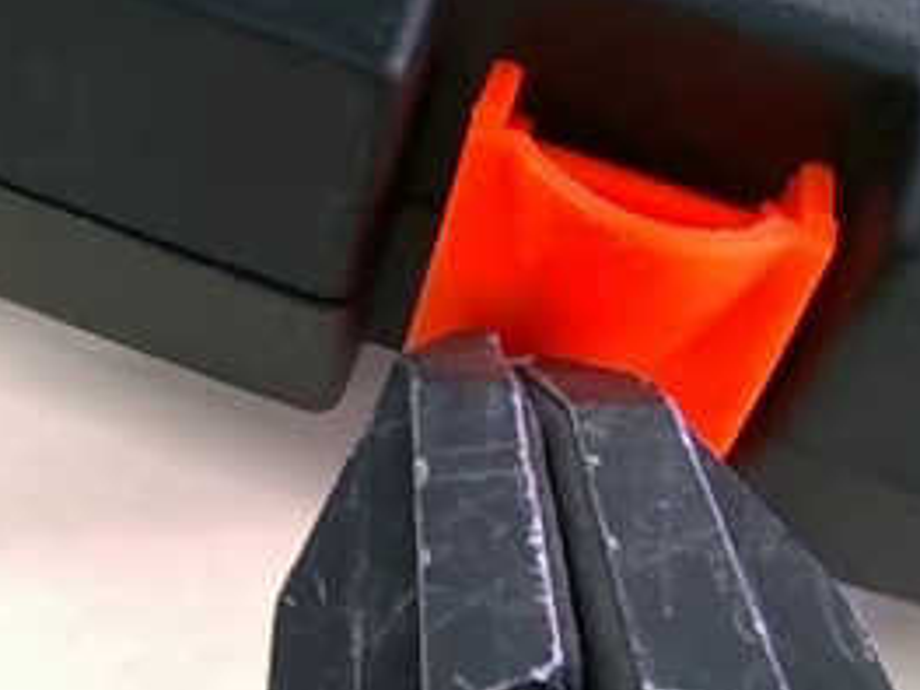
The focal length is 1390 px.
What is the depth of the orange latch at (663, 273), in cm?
10.4
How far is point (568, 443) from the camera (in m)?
0.084
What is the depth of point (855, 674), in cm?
6.5
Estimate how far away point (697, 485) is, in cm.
7.7
